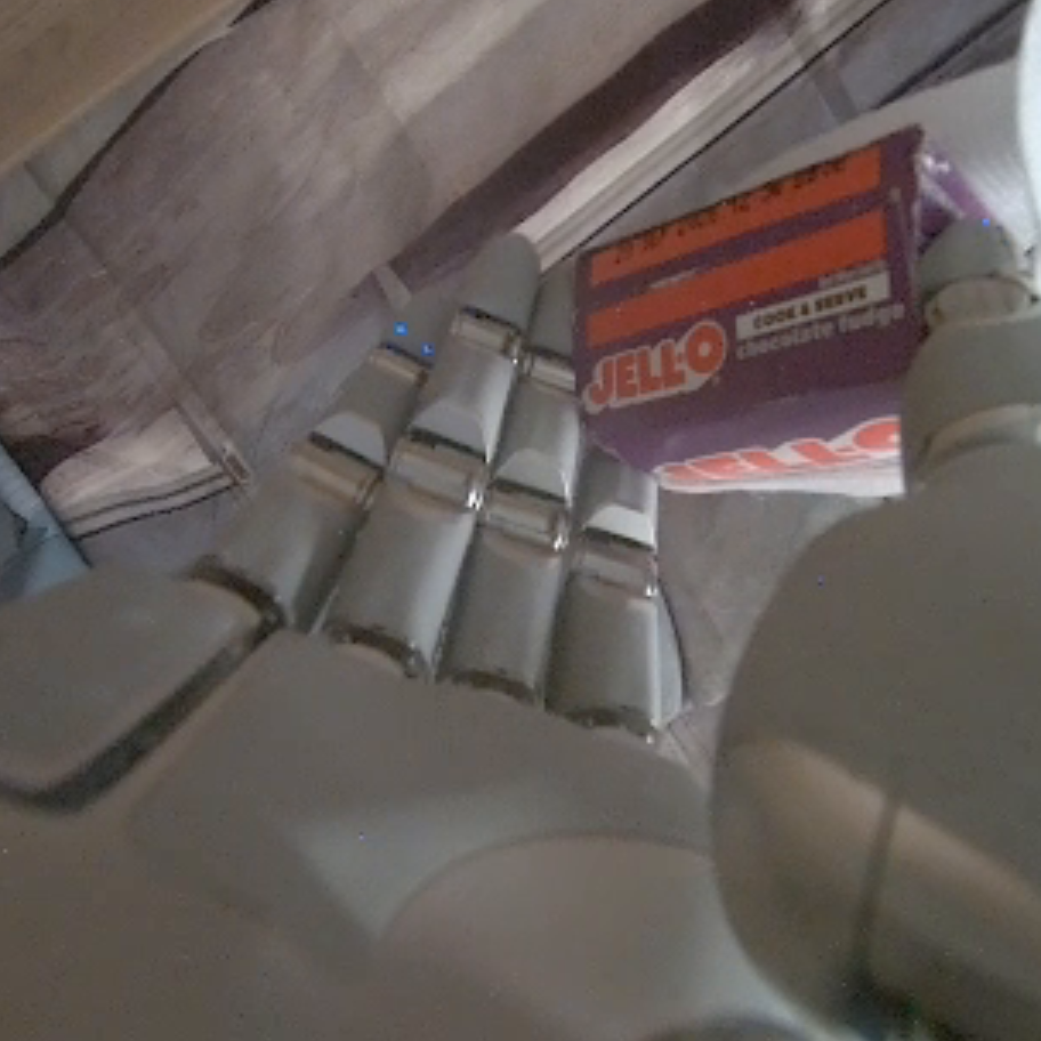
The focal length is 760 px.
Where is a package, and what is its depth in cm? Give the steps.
Pixel: (748, 313)
Opposite edges: (577, 309), (912, 309)
Apparent size = 912 - 577 = 335 px
Real size ~ 5.5 cm
Depth = focal length * real size / apparent size = 760 * 5.5 / 335 = 12.5 cm
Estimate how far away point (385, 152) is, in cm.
50.7
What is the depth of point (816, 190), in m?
0.114
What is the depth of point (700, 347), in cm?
12.0
